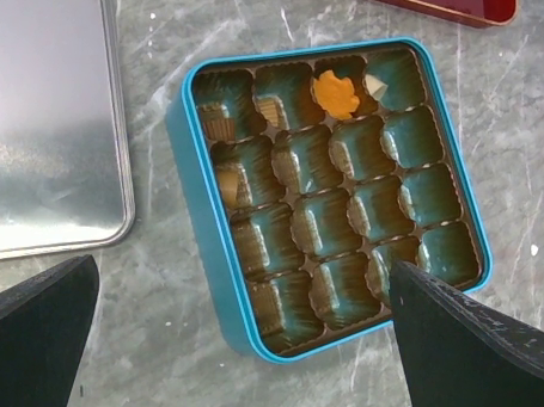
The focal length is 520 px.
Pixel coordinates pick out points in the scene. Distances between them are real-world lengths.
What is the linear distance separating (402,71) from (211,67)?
14.9 cm

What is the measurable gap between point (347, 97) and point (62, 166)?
0.20 meters

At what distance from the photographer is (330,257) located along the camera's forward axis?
350 mm

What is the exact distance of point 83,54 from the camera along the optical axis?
1.093 feet

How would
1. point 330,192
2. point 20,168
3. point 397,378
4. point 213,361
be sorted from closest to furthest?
point 20,168
point 213,361
point 330,192
point 397,378

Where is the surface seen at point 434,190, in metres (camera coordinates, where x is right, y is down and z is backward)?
(0.115, -0.009, -0.369)

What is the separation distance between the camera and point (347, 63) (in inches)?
14.17

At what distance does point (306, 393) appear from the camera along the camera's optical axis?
1.151 ft

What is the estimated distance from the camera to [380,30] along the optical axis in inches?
17.01

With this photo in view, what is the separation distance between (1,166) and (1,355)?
241 millimetres

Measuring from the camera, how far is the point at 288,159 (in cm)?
35.1

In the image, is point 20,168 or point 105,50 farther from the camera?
point 105,50

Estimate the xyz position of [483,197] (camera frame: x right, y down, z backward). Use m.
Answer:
(0.180, -0.005, -0.442)

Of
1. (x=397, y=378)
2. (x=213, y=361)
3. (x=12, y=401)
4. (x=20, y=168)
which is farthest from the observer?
(x=397, y=378)

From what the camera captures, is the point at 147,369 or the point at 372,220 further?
the point at 372,220

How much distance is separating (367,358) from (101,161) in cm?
23.1

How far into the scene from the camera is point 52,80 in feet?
1.06

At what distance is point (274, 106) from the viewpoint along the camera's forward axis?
35.6 cm

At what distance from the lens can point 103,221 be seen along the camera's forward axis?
1.043 feet

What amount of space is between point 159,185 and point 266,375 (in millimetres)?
145

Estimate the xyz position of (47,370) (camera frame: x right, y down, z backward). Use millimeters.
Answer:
(-51, 38, -114)

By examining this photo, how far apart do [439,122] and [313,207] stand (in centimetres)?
11.0
